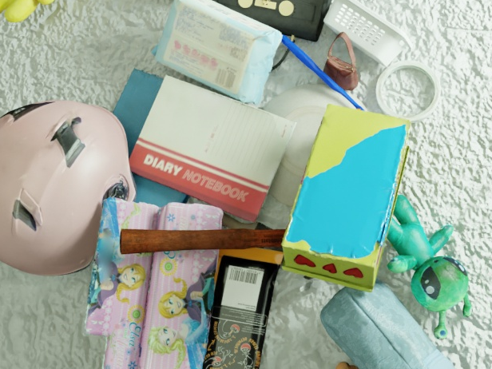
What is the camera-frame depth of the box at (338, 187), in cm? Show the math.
Edges: (366, 111), (323, 280)
True size parallel to the image plane ≈ 22.2 cm
Size in the image = √((366 - 323)² + (280 - 111)²) = 174 px
Focal length ≈ 730 px
Distance = focal length · true size / size in the image = 730 · 22.2 / 174 = 93.1 cm
